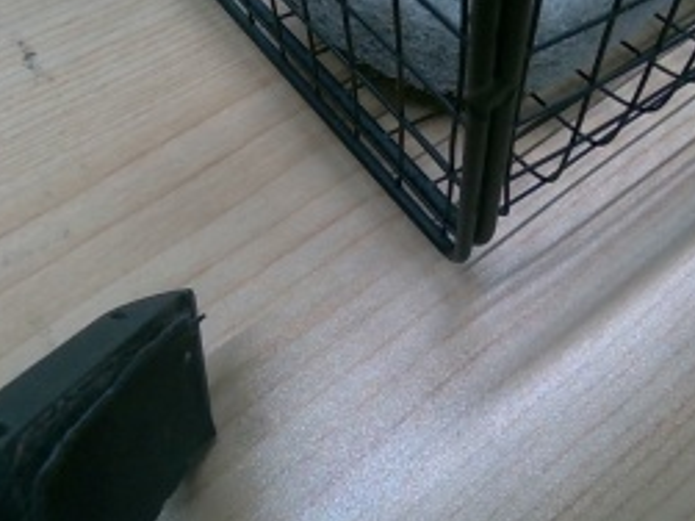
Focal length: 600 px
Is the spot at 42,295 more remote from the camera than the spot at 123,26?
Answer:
no
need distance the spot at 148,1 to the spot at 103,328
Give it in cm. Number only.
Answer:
11.0
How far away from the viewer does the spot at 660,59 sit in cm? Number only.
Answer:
12.5
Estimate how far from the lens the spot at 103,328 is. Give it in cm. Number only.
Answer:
7.4
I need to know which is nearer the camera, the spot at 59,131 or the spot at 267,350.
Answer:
spot at 267,350
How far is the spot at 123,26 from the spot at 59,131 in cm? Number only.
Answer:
3.3
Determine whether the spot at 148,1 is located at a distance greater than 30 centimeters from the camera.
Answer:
no
